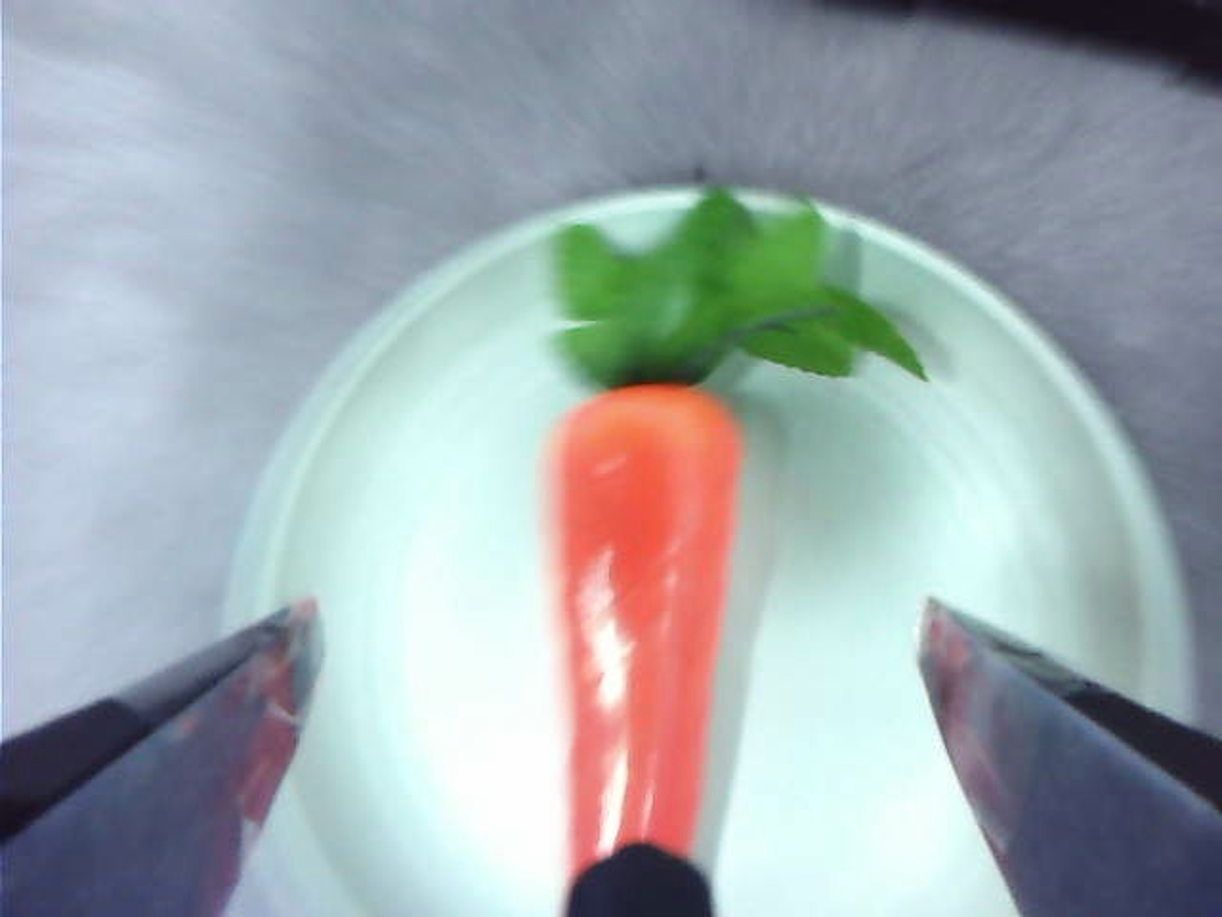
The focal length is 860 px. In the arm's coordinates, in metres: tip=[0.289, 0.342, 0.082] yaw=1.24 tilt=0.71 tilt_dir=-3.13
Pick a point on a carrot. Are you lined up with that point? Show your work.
Carrot: at (646, 572)
Where the gripper would land if lowered straight down: (706, 651)
Offset right in the image ≈ -0.006 m
Offset up in the image ≈ 0.014 m
Image right, in the arm's axes = (cos(yaw), sin(yaw)) = (cos(1.24), sin(1.24)) = (0.325, 0.946)
Image up, in the arm's axes = (-sin(yaw), cos(yaw)) = (-0.946, 0.325)
Move = offset right × image right + offset up × image up = -0.006 × (0.325, 0.946) + 0.014 × (-0.946, 0.325) = (-0.015, -0.001) m
Target = tip + move = (0.289, 0.342) + (-0.015, -0.001) = (0.274, 0.341) m
Distance to move = √((-0.015)² + (-0.001)²) = 0.015 m
Lined up (within 0.02 m)? 0.015 < 0.02, so yes
